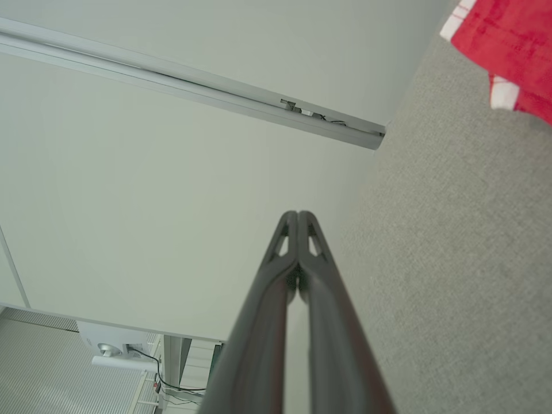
So how far away from us is the spot at pixel (89, 262) in this picture in centimeters? Answer in JSON. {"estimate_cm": 96.6}
Looking at this photo, what's the depth of the spot at pixel (120, 92) in centimeters? Answer in JSON. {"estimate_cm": 66.6}
Less than 80 centimetres from the camera: is that where the spot at pixel (212, 73) is? Answer in JSON. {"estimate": true}
